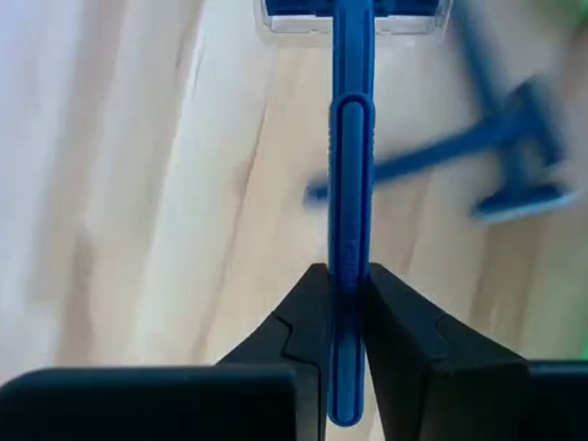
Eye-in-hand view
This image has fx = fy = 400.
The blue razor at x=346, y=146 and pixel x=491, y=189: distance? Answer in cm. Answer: 13.6
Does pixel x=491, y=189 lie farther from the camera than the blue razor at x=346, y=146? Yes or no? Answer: yes
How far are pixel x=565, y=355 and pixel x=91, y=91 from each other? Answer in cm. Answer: 29.0
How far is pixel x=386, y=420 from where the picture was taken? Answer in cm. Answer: 8.1
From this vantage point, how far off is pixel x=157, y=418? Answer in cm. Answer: 3.6
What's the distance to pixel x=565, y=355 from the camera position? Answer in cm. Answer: 17.9
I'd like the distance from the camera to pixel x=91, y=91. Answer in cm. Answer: 24.1
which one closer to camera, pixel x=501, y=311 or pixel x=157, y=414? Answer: pixel x=157, y=414
